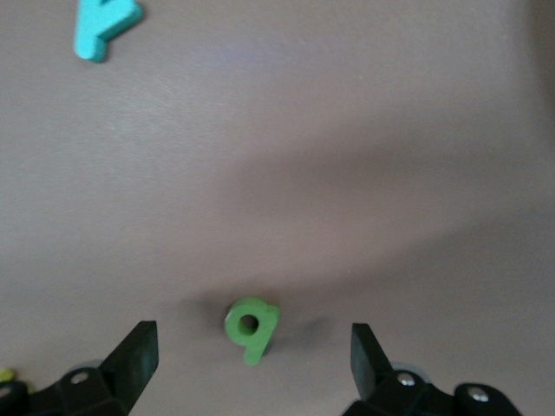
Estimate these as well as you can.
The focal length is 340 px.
[INFO] true distance the point at <194, 30> to the point at <522, 307>: 203 mm.
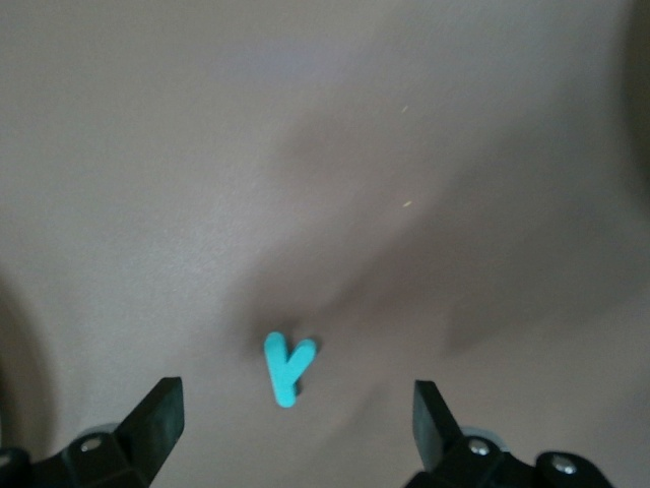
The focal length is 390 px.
[INFO] true distance the point at <537, 37> to the point at <280, 437>: 215 mm.
